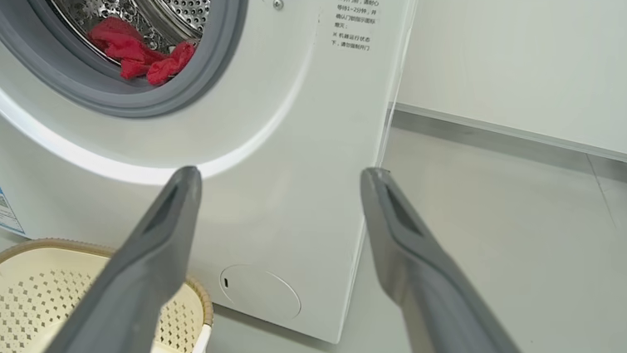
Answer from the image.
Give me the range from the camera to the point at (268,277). The point at (268,277) sits about 47.9 cm away.
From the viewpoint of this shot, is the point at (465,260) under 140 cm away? Yes.
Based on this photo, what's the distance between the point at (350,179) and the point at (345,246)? Close to 8.5 cm.
